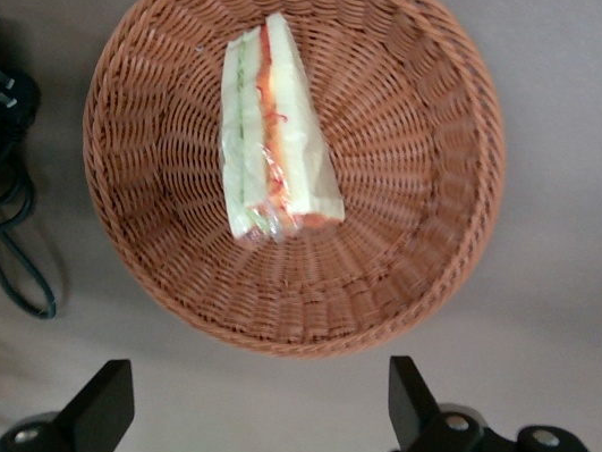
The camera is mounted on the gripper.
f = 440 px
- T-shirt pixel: no T-shirt visible
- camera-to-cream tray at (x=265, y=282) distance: not in the image
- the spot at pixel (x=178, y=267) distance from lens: 36.8 centimeters
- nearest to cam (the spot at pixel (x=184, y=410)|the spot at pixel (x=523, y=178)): the spot at pixel (x=523, y=178)
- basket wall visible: true
